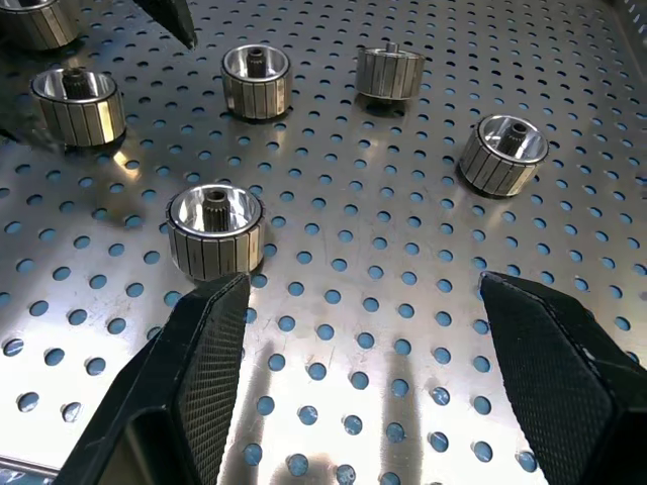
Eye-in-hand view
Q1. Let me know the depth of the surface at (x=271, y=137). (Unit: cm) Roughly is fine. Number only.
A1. 22

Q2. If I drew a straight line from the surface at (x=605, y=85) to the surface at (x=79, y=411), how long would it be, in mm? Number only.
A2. 362

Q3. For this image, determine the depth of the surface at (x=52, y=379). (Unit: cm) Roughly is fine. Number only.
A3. 14

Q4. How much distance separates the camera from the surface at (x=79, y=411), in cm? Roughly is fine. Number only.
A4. 13

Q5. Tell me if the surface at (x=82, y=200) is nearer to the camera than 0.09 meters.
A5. No

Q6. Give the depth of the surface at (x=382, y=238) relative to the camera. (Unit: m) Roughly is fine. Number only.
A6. 0.19

